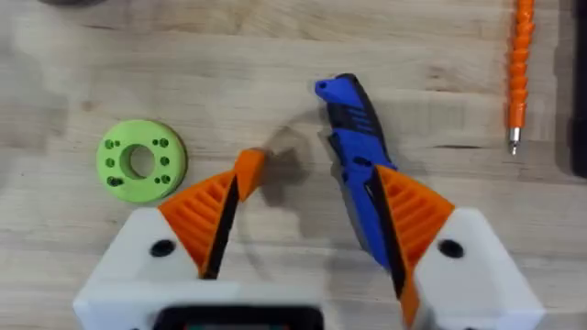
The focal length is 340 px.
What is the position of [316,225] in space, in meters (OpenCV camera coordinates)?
(0.021, 0.072, 0.372)

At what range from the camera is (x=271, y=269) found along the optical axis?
37.6 cm

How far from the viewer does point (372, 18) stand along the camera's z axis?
0.360 metres

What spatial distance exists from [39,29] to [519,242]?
0.576 meters

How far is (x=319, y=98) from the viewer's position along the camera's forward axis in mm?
365

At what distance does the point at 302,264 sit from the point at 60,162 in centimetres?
29.2

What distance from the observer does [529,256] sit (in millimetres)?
371

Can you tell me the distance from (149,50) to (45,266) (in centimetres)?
27.1

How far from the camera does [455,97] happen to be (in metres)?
0.363

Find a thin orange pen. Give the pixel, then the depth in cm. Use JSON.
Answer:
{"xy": [519, 68], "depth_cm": 34.7}

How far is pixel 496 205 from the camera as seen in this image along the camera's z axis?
0.369 metres

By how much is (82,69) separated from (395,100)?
1.129 ft

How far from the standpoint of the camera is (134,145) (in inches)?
14.02

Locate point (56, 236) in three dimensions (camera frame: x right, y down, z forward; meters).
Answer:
(-0.272, 0.087, 0.377)

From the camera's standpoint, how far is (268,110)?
1.202 ft
